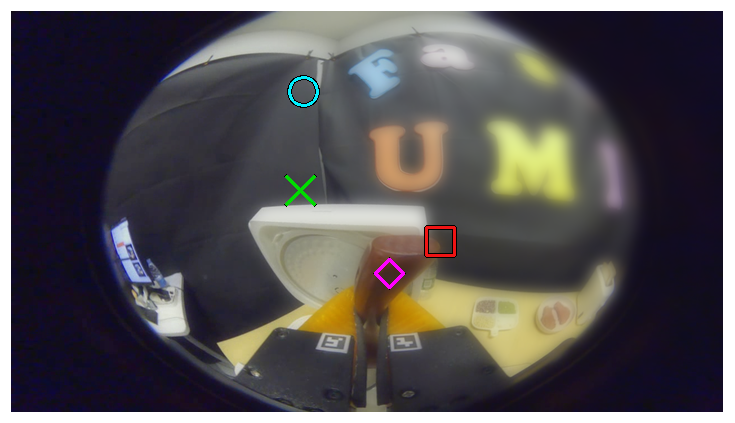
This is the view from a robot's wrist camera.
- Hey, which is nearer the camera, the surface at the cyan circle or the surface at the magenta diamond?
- The nearer one is the surface at the magenta diamond.
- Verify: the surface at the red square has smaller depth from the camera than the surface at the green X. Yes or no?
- Yes.
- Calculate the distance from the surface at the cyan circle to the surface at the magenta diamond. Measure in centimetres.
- About 98.5 centimetres.
